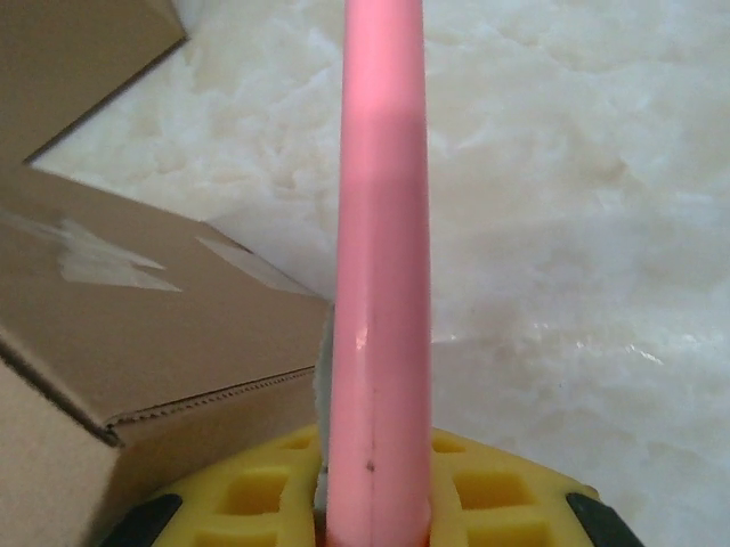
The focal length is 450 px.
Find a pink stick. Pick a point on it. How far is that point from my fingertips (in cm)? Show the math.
Where the fingertips would meet: at (368, 447), depth ≈ 9.3 cm
Pink stick: at (379, 507), depth ≈ 5.5 cm
Forward = object depth - fingertip depth = 5.5 - 9.3 = -3.8 cm
Right of the fingertips ≈ 0.1 cm
Down from the fingertips ≈ -0.7 cm
Total distance = √(forward² + right² + down²) = √((-3.8)² + 0.1² + (-0.7)²) = 3.9 cm
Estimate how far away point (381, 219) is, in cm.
6.1
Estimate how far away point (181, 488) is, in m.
0.066
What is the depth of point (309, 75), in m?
0.236
